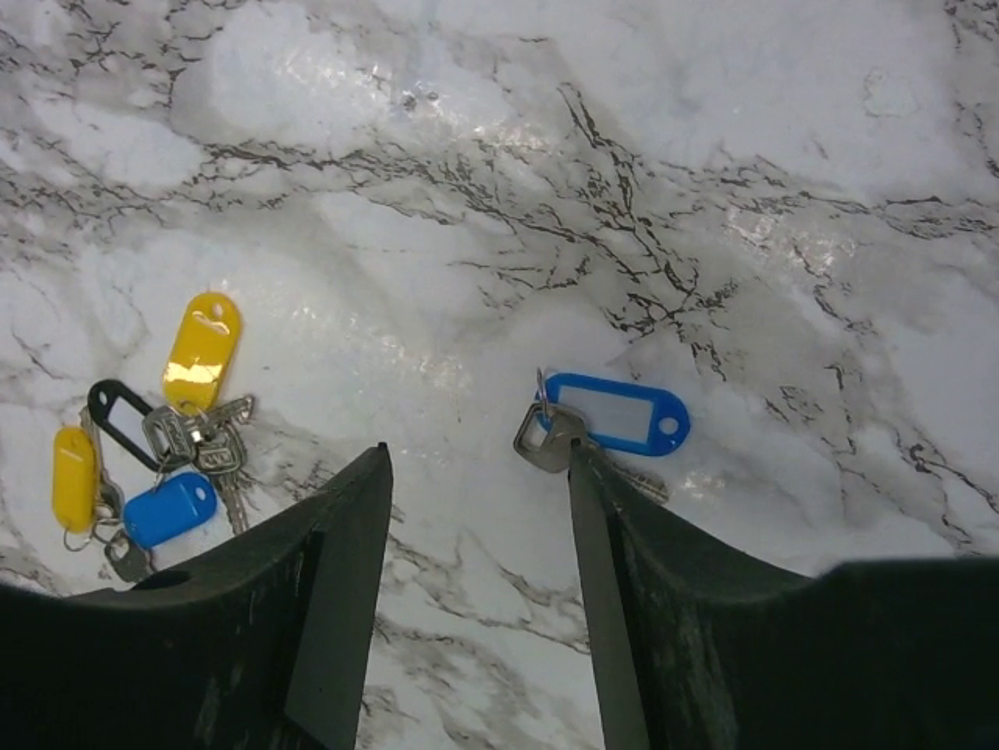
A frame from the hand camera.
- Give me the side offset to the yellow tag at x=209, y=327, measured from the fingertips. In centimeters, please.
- 10.2 cm to the left.
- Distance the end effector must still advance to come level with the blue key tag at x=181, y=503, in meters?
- About 0.040 m.
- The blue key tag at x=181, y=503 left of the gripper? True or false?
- True.
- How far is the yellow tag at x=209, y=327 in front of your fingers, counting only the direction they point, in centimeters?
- About 7.9 cm.
